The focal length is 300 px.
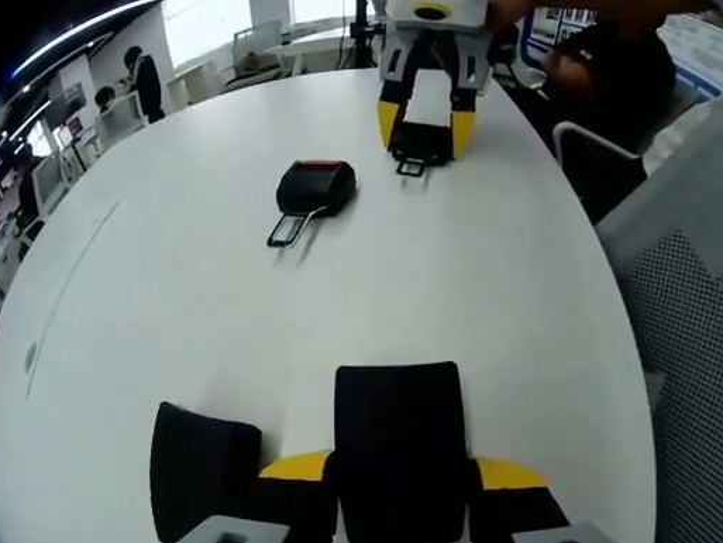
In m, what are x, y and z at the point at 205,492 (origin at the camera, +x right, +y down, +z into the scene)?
(-0.071, 0.088, 0.088)

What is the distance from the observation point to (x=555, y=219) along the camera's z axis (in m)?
0.207

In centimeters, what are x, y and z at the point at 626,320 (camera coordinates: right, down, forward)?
(18.0, 2.7, 14.3)

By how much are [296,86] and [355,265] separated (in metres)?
0.498

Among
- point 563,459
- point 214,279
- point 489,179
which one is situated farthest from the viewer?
point 489,179

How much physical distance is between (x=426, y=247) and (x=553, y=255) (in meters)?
0.094

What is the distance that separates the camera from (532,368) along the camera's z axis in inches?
5.31

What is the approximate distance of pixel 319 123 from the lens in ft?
1.141

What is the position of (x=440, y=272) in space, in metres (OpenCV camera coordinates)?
(0.049, 0.000, 0.181)

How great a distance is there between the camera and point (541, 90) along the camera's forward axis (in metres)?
0.729

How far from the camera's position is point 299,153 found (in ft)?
0.978

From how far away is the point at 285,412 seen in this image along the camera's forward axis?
136mm

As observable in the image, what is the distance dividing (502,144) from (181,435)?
0.370 meters

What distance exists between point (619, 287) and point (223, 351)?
28.6cm

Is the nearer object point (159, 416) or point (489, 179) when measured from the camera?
point (159, 416)

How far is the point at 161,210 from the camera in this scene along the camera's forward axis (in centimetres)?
27.6

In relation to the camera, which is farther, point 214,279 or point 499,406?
point 214,279

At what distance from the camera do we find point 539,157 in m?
0.273

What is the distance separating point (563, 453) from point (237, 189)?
0.326 m

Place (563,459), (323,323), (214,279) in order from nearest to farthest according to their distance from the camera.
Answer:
(563,459)
(323,323)
(214,279)

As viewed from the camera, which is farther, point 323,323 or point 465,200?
point 465,200

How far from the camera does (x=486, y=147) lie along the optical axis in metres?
0.283

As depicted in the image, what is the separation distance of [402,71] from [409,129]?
0.195 feet
